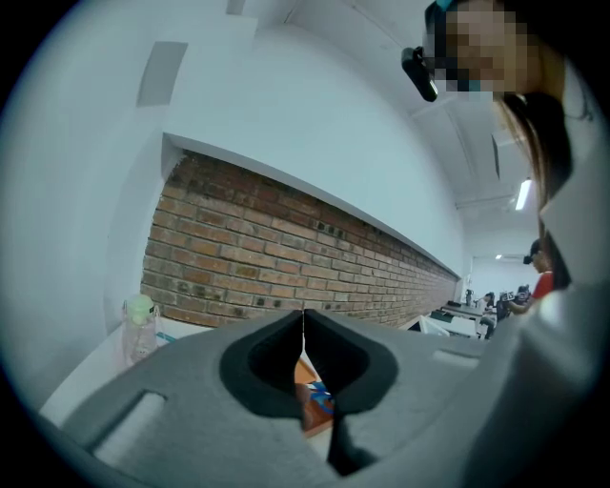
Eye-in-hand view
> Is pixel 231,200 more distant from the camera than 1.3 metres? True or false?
false
